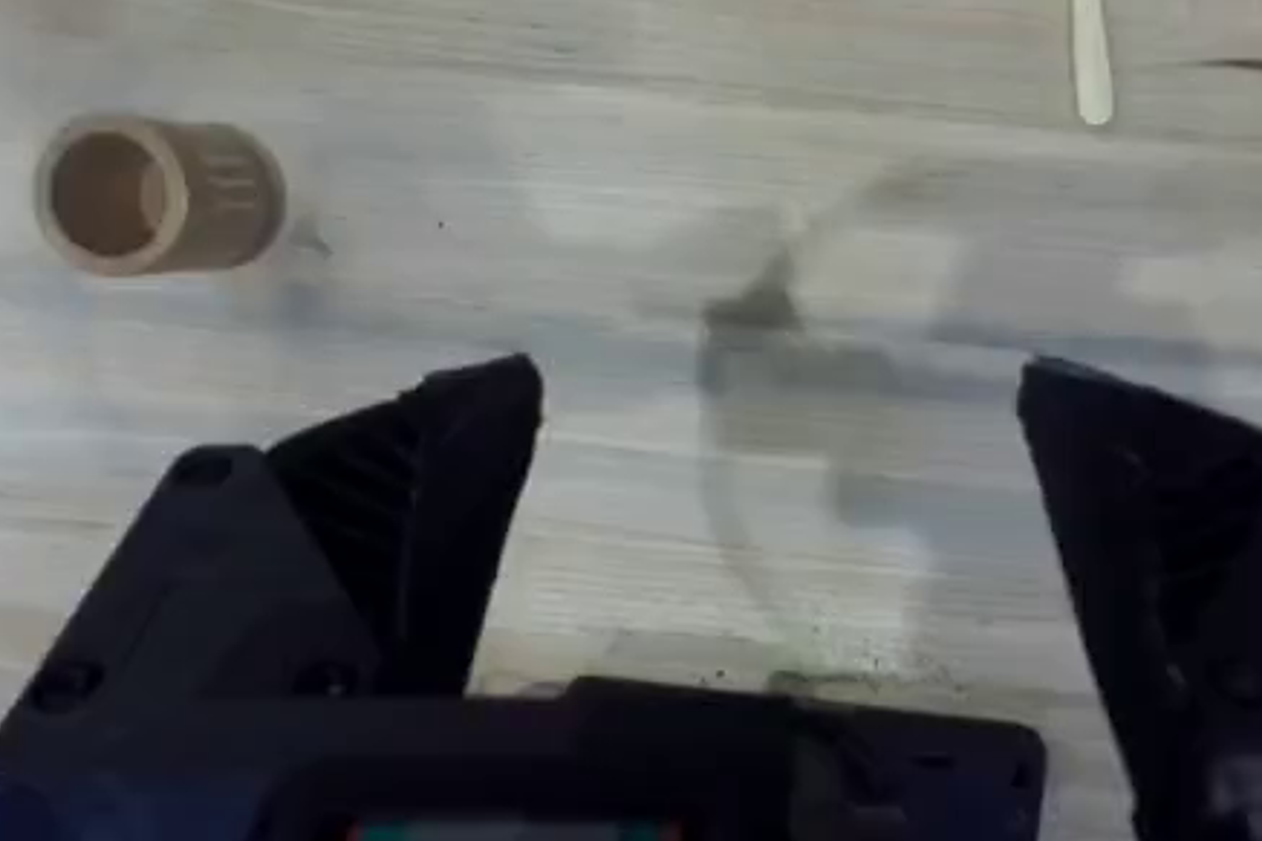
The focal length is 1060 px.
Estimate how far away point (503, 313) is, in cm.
43.2
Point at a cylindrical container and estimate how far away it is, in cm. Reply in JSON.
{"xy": [206, 195], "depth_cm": 38.3}
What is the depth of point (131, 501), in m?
0.445
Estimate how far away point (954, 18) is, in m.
0.415
